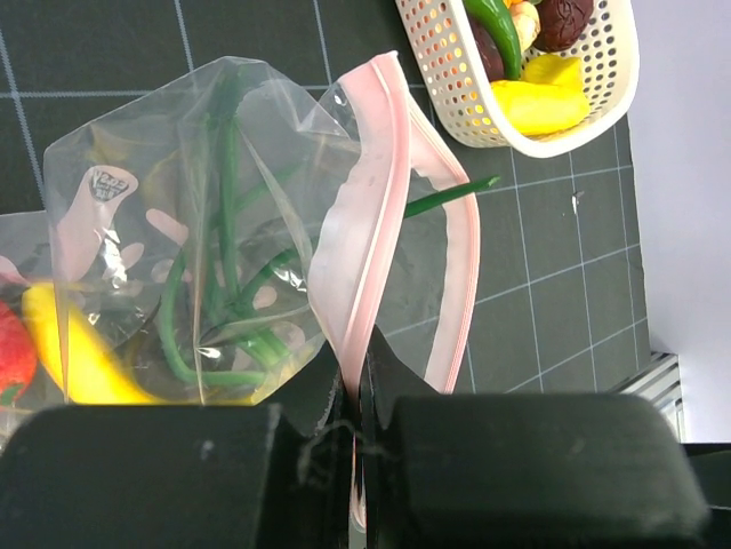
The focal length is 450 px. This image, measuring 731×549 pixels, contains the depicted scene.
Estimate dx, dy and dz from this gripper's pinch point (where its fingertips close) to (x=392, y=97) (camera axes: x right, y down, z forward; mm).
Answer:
(10, -67, -28)

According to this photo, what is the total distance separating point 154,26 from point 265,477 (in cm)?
34.6

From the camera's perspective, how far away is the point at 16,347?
0.256 metres

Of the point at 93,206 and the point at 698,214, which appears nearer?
the point at 93,206

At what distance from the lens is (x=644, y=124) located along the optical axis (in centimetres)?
62.0

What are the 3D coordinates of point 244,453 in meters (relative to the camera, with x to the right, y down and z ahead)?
(-0.009, 0.013, 0.032)

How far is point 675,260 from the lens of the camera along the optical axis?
0.638m

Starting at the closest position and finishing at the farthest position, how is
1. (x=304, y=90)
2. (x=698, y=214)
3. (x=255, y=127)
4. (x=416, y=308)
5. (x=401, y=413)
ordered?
(x=401, y=413), (x=255, y=127), (x=304, y=90), (x=416, y=308), (x=698, y=214)

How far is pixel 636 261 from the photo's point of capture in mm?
620

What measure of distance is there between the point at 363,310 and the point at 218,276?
22.1cm

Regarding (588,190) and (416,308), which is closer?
(416,308)

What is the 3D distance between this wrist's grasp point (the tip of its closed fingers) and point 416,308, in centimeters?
26.2

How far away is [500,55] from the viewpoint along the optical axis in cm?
41.0

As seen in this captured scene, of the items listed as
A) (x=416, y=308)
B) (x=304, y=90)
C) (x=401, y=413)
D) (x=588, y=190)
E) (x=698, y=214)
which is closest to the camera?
(x=401, y=413)

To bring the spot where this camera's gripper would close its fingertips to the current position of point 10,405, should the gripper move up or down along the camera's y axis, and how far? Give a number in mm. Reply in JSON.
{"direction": "down", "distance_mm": 57}

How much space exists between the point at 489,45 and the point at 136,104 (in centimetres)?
30.5

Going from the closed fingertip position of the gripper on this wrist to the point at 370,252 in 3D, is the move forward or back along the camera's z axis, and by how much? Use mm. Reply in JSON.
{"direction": "back", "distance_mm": 38}

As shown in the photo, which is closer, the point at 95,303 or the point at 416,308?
the point at 95,303

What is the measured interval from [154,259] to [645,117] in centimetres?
65.5

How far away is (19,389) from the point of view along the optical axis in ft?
0.851

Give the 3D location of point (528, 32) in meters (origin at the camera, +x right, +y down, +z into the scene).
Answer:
(0.156, -0.236, 0.430)

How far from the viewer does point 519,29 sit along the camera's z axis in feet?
1.396

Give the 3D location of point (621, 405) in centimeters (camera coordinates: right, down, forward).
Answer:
(2.0, 1.0, 3.4)

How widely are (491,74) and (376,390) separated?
40.3cm

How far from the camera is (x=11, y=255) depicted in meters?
0.260

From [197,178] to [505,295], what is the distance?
0.329 metres

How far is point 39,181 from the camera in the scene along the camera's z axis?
26.6cm
